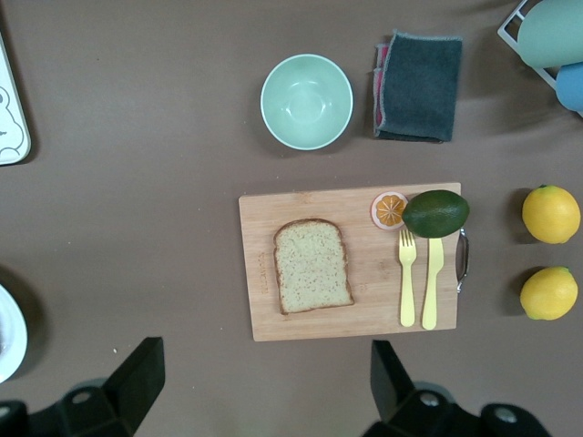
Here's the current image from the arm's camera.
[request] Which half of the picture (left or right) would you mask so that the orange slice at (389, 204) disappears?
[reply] right
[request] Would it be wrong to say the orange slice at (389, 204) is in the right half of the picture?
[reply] no
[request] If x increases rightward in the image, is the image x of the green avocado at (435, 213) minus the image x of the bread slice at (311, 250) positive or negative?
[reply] positive
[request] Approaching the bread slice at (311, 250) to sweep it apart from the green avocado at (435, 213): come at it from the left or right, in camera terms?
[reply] right
